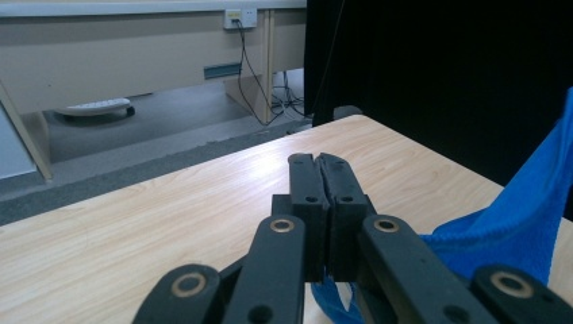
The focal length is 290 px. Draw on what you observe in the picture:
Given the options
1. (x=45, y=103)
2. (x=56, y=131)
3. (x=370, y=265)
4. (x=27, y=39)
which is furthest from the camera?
(x=56, y=131)

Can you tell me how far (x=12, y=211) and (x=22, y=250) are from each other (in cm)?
110.2

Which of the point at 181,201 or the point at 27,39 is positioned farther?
the point at 27,39

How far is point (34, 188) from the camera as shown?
1250mm

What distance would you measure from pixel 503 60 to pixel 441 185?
75.4cm

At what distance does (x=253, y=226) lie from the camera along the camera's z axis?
0.40 meters

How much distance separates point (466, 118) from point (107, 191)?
1506 mm

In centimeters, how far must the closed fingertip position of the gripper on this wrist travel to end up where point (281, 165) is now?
40.3

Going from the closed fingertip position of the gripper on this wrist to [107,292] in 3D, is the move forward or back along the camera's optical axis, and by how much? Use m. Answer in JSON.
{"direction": "forward", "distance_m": 0.197}

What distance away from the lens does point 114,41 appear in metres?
1.20

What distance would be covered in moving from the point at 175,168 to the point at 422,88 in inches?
46.76

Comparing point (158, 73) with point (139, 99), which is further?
point (139, 99)

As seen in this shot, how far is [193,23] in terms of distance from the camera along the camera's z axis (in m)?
1.34

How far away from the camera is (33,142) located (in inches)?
47.61

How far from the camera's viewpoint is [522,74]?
3.063ft

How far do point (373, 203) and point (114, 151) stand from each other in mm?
1467

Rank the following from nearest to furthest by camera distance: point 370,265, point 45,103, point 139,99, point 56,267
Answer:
point 370,265
point 56,267
point 45,103
point 139,99

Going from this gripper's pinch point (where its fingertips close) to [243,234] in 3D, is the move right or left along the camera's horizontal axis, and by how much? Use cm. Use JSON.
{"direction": "left", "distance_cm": 6.6}

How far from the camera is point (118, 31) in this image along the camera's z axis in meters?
1.19

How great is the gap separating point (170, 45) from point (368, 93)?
100.2 cm

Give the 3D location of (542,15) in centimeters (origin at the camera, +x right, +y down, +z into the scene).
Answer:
(74.0, -42.5, 84.5)

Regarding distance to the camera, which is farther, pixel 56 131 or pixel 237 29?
pixel 56 131

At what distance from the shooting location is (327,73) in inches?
61.27

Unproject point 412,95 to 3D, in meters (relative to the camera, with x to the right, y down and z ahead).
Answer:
(0.564, -0.301, 1.312)

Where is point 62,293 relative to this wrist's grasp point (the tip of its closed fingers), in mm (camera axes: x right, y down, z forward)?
(-245, 131, 192)

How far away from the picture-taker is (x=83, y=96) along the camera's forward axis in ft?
4.09

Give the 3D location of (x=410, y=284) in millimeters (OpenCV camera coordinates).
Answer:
(23, 23, 54)
